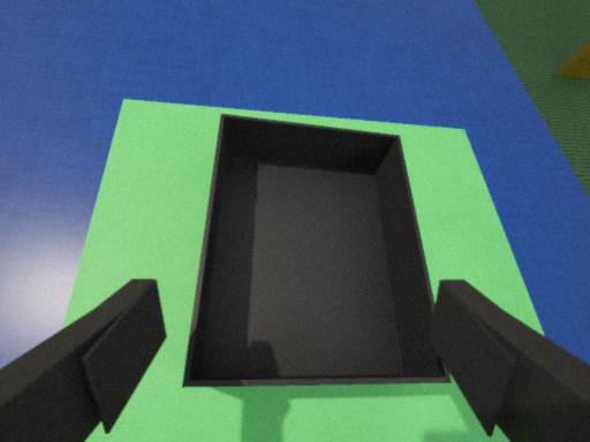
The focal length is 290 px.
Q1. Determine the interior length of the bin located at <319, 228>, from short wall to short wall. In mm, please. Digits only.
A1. 139

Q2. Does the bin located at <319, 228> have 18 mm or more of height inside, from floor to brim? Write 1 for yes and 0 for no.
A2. 1

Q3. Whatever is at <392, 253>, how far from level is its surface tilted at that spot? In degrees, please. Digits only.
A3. 89

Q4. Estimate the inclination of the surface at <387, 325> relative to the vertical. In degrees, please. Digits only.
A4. 90

